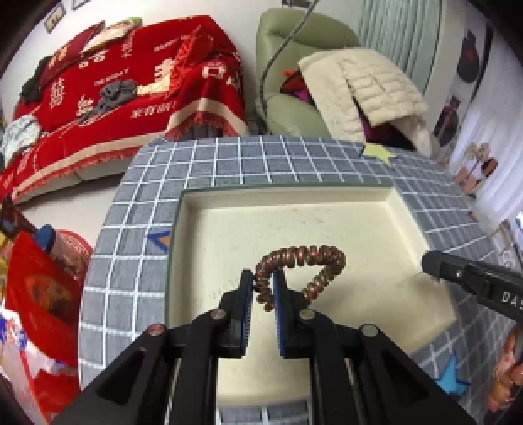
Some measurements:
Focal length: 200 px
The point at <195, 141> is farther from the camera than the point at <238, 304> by 249 mm.
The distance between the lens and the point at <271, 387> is 126 mm.
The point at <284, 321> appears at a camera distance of 74 mm.
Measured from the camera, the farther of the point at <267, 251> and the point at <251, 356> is the point at <267, 251>.
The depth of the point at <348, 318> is 166 mm.
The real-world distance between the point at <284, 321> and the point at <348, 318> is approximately 128 mm.
